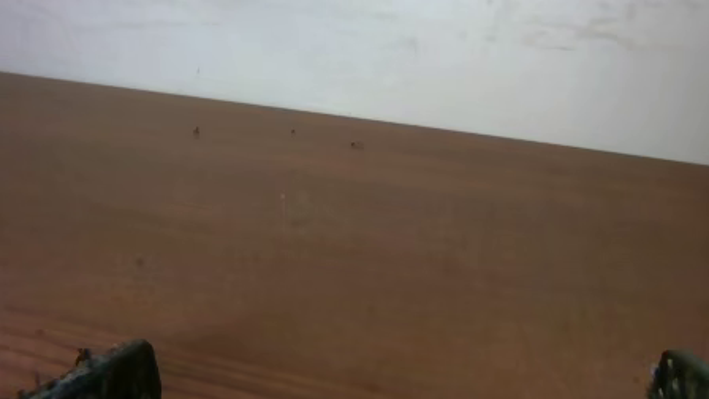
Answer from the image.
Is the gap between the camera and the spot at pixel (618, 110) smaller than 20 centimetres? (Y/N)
N
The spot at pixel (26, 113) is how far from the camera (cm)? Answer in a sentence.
In this image, the depth of the spot at pixel (26, 113) is roughly 61 centimetres.
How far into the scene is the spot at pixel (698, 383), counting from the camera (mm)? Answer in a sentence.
The spot at pixel (698, 383) lies at roughly 76 millimetres from the camera.
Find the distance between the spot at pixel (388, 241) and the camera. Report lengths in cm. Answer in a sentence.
The distance from the camera to the spot at pixel (388, 241) is 42 centimetres.
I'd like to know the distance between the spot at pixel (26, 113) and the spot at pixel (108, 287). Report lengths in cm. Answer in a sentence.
The direct distance between the spot at pixel (26, 113) and the spot at pixel (108, 287) works out to 35 centimetres.
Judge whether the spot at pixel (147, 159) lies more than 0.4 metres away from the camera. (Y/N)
Y
